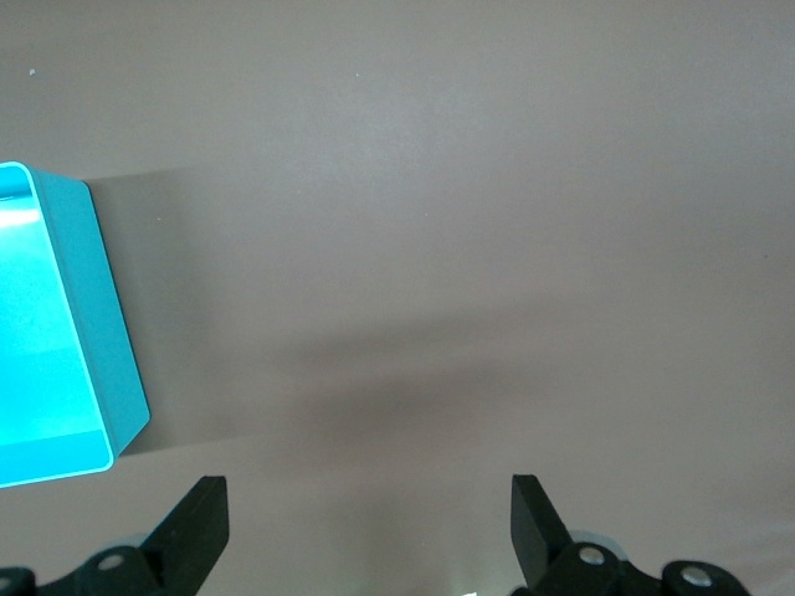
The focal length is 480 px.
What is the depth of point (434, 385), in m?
0.613
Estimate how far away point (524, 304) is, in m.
0.595
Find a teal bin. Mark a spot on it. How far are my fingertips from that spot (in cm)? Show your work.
Where the fingertips would meet: at (371, 485), depth ≈ 16.4 cm
Teal bin: at (72, 402), depth ≈ 60.3 cm
Forward = object depth - fingertip depth = 60.3 - 16.4 = 43.9 cm
Right of the fingertips ≈ -40.5 cm
Down from the fingertips ≈ 6.4 cm
Straight-line distance = √(forward² + right² + down²) = √(43.9² + (-40.5)² + 6.4²) = 60.1 cm
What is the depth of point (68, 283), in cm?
47.9
